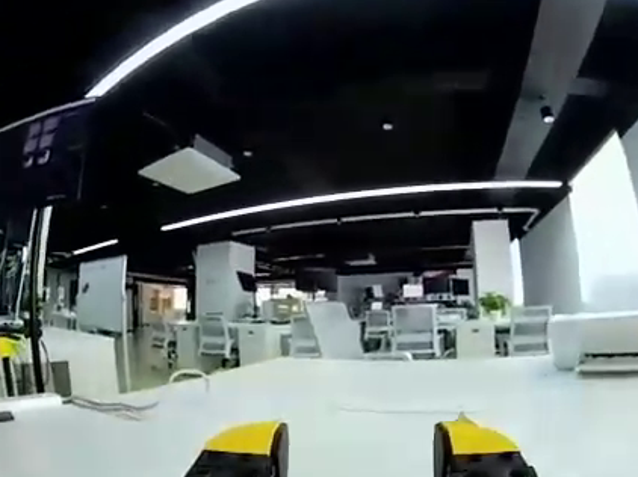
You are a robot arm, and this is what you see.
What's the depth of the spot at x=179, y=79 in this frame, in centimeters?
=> About 237 centimeters.
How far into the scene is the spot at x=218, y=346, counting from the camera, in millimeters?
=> About 3726 millimeters.
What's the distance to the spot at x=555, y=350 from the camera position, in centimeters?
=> About 68 centimeters.
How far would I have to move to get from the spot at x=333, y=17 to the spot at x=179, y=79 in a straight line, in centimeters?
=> About 140 centimeters.
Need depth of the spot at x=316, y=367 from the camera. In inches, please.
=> About 40 inches.
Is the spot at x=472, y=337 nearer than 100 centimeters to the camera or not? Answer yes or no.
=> No.
